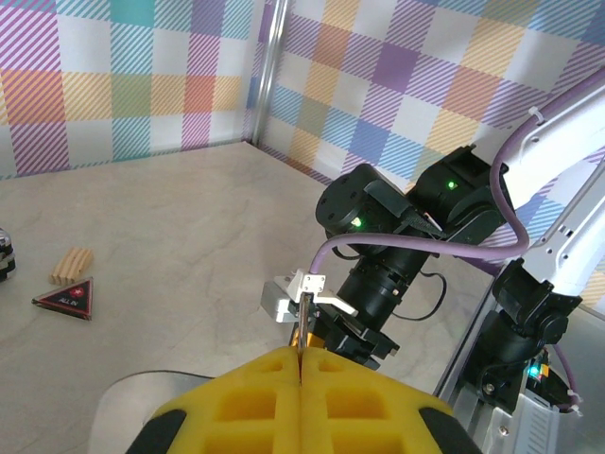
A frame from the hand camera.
How much distance lies between pixel (395, 118) and pixel (268, 38), point to point, in cm? Use a full sentence. -> The straight-line distance between pixel (395, 118) and pixel (268, 38) is 39.1 cm.
How much distance lies between pixel (47, 81) and pixel (413, 260), point to point, in cm? Use a full sentence. -> The straight-line distance between pixel (47, 81) and pixel (413, 260) is 65.8 cm.
How much distance lies between pixel (44, 240) and pixel (488, 15), point to point, in cm? Use a full sentence. -> The straight-line distance between pixel (44, 240) and pixel (488, 15) is 84.8 cm.
Estimate the camera's range to pixel (413, 260). Measure in cm. Use a full sentence. -> The distance from the camera to pixel (413, 260) is 35.7 cm.
depth of pixel (268, 38)
Measure in cm. Use a full sentence. -> In camera coordinates, pixel (268, 38) has a depth of 94.8 cm.
